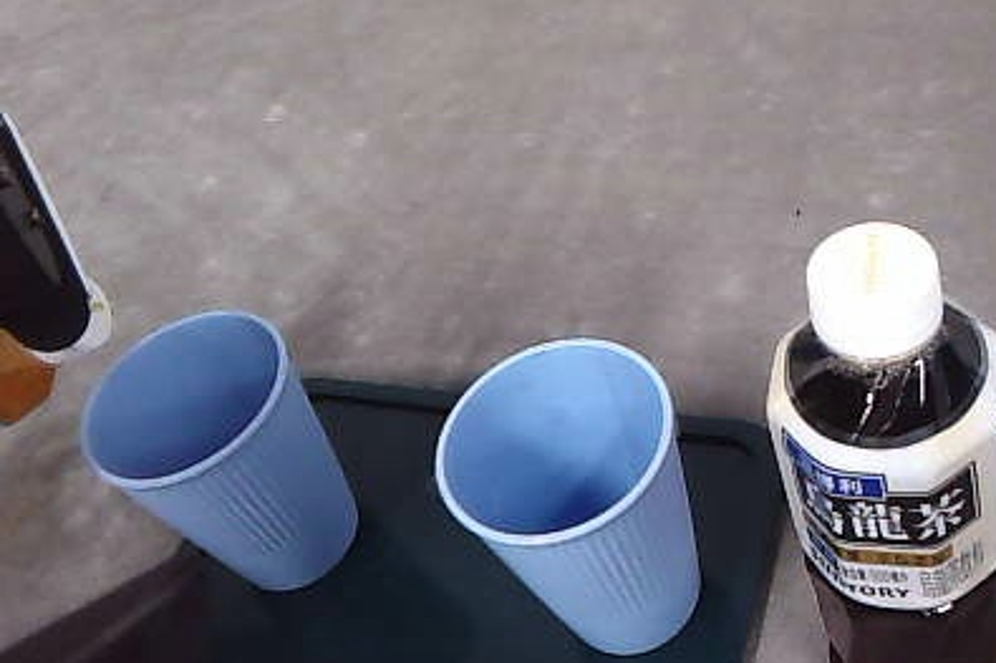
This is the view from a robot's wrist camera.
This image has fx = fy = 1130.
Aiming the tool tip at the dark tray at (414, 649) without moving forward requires 7.6 cm to the left and 21.8 cm down.
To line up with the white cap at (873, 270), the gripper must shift right.
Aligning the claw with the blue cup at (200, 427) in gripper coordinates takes 16.8 cm to the left and 14.5 cm down.
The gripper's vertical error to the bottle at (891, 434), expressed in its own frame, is 5.4 cm down.
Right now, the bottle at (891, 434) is 16.5 cm from the gripper tips.
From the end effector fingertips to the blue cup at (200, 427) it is 39.0 cm.
